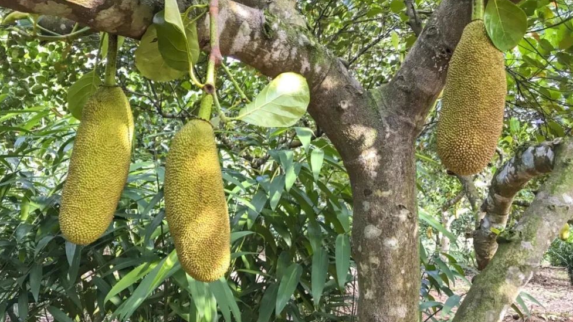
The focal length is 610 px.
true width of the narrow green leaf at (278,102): 9.0 cm
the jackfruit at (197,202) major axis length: 30.1 cm
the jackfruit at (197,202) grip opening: 11.5 cm
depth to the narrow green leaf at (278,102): 116.9 cm
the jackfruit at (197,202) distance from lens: 114.0 cm
